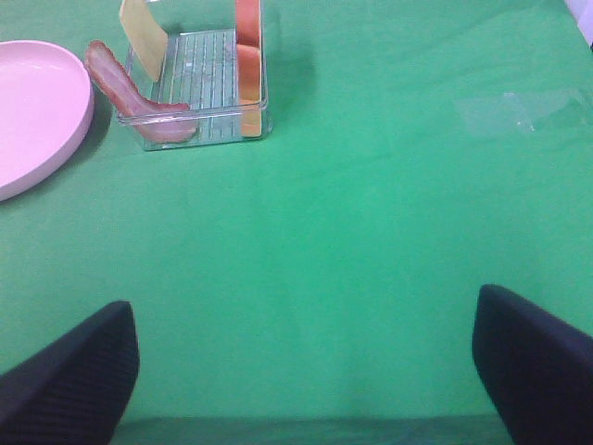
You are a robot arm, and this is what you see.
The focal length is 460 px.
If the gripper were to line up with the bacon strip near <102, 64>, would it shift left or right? Aligning the TCP with the bacon strip near <102, 64> requires a shift to the left.
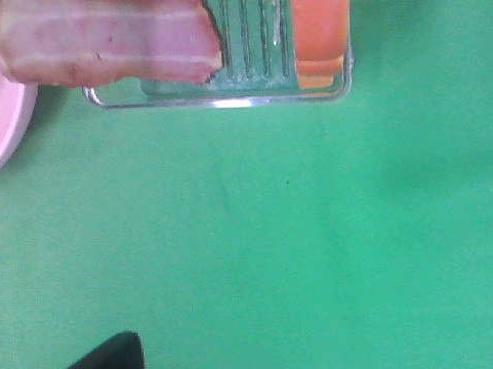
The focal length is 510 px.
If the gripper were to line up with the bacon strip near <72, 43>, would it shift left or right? Aligning the TCP with the bacon strip near <72, 43> requires a shift to the left.
